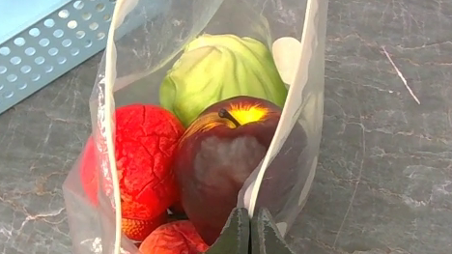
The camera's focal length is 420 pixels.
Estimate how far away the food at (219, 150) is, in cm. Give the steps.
Actual size ≈ 6.9 cm
Edges: (185, 212), (250, 98)
Size in pixels = √((250 − 185)² + (212 − 98)²) = 131 px
Distance from the camera = focal length × actual size / size in pixels = 420 × 6.9 / 131 = 22.1 cm
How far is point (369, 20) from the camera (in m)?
0.415
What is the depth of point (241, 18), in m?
0.258
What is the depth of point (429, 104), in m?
0.382
